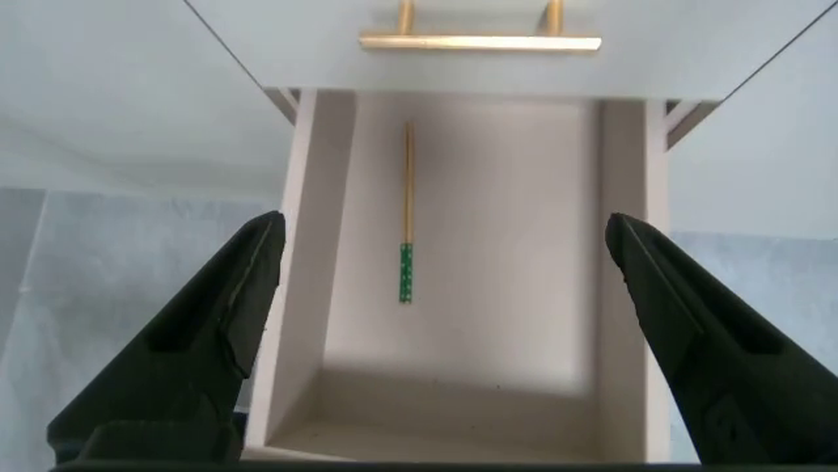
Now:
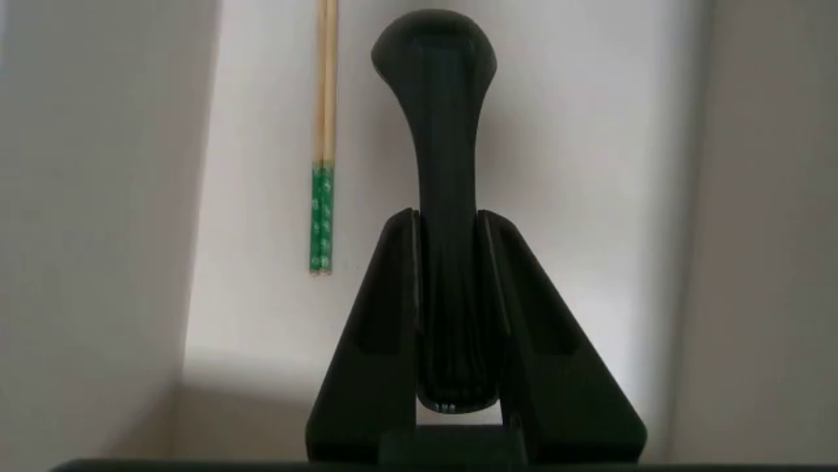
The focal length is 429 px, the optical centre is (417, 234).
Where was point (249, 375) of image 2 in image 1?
[362, 364]
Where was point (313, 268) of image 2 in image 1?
[401, 300]
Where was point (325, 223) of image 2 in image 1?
[409, 276]
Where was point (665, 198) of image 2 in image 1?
[594, 256]
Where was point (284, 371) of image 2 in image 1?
[383, 361]
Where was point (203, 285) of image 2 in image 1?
[334, 311]
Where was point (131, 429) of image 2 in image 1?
[304, 389]
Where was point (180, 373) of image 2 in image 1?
[321, 362]
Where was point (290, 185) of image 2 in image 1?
[386, 252]
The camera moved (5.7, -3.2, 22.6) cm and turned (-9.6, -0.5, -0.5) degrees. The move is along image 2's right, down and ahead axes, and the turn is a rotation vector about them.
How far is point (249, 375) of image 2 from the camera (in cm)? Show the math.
In image 1: (362, 364)
Lens distortion: small
Corrected for the turn = (362, 364) rotated by (9.6, 0.5, 0.5) degrees = (367, 288)
Parallax in x = 367 − 249 = 118 px
Pixels from centre = 367 − 417 = -50 px
Depth = (focal length × move right − pixels from centre × move ahead) ÷ parallax = (429 × 5.7 − (-50) × 22.6) ÷ 118 = (2445.3 − (-1130)) ÷ 118 = 3575.3 ÷ 118 = 30.3 cm
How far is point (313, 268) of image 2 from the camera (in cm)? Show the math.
In image 1: (401, 300)
Lens distortion: small
Corrected for the turn = (401, 300) rotated by (9.6, 0.5, 0.5) degrees = (405, 227)
Parallax in x = 405 − 313 = 92 px
Pixels from centre = 405 − 417 = -12 px
Depth = (focal length × move right − pixels from centre × move ahead) ÷ parallax = (429 × 5.7 − (-12) × 22.6) ÷ 92 = (2445.3 − (-271.2)) ÷ 92 = 2716.5 ÷ 92 = 29.5 cm
